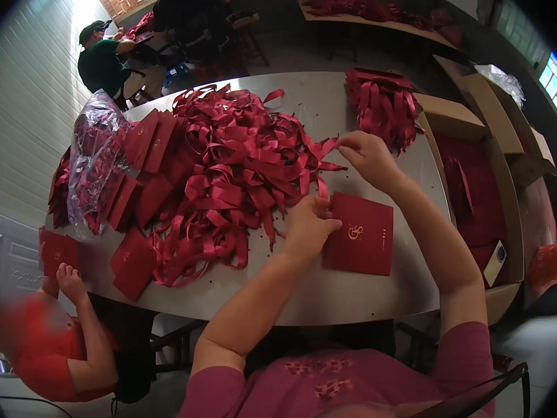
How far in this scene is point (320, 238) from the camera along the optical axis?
0.315m

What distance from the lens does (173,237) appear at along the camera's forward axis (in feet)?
1.352

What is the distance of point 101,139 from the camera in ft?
1.527

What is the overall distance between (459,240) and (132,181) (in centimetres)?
66.8

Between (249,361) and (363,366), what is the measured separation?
0.211 meters

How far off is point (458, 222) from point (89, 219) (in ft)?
3.444

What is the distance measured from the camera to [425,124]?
1.643 ft

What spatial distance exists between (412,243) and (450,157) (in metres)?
0.355

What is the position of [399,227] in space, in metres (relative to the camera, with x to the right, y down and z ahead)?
(0.249, 0.034, 0.389)

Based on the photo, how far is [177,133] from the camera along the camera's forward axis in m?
0.431

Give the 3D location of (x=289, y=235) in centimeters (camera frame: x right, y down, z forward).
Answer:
(1.7, 4.0, 32.1)

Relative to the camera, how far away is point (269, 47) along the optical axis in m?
1.605

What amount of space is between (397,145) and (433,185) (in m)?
0.131

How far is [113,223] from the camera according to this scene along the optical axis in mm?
430

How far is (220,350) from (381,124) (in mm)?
550

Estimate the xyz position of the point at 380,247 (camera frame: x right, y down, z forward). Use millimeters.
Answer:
(195, 70, 372)

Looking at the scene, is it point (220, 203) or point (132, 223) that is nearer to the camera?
point (220, 203)

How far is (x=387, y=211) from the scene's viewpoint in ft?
1.300

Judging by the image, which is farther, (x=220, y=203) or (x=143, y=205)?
(x=143, y=205)

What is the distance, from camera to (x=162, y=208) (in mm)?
429
